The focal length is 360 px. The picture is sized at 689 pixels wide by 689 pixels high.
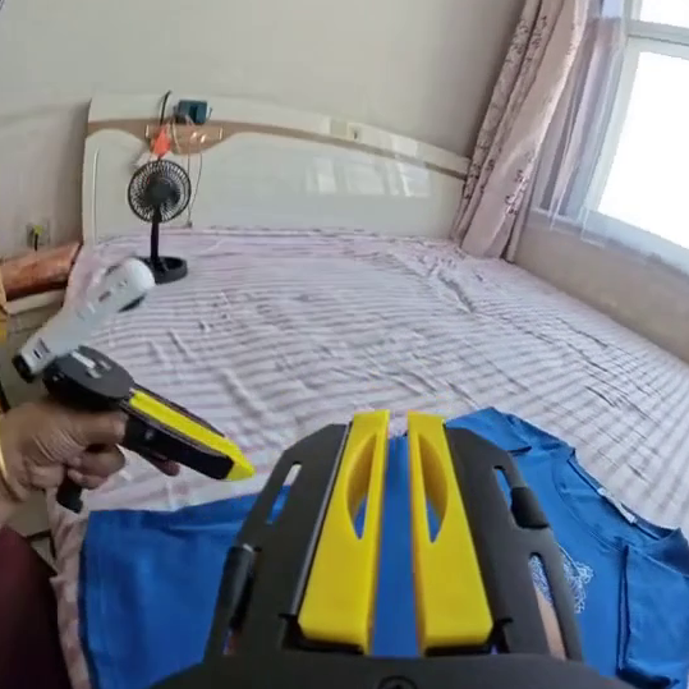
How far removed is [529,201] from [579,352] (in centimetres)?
161.6

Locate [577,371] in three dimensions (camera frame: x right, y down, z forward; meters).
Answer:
(0.722, 0.058, 0.968)

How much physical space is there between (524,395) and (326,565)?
0.85 metres

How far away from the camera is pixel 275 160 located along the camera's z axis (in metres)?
1.76

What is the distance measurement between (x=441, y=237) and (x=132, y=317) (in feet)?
7.10

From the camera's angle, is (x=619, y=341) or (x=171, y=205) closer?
(x=171, y=205)

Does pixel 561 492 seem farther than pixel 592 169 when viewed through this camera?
No

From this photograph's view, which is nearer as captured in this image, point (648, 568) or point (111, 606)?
point (111, 606)

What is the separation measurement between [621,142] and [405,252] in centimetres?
184.3

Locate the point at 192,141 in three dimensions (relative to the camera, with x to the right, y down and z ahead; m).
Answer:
(-0.723, -0.969, 1.513)

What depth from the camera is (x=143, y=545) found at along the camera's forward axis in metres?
0.34

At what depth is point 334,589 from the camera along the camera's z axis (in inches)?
2.31

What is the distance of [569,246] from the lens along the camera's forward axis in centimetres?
207.5

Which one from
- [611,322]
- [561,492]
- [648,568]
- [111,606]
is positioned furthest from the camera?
[611,322]

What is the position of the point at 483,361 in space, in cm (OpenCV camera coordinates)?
(37.9, 3.7, 93.0)

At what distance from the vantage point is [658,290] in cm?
159.6

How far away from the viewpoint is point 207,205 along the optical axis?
1667 millimetres

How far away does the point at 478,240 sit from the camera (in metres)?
2.36

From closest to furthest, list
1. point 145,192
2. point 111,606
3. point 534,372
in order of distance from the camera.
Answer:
point 111,606 < point 534,372 < point 145,192

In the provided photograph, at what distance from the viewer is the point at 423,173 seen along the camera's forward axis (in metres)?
2.25

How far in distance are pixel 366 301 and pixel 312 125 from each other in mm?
1229

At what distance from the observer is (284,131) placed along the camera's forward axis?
1.73m

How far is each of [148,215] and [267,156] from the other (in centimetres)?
84.0
